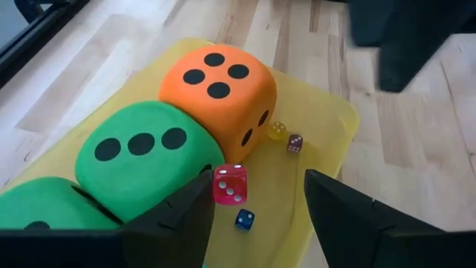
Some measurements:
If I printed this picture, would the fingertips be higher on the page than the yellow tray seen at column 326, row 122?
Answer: no
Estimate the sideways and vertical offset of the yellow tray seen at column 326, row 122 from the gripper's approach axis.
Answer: right: 86 millimeters, down: 22 millimeters
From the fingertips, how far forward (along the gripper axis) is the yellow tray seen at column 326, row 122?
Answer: 162 millimeters
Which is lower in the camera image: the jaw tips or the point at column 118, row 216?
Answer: the point at column 118, row 216
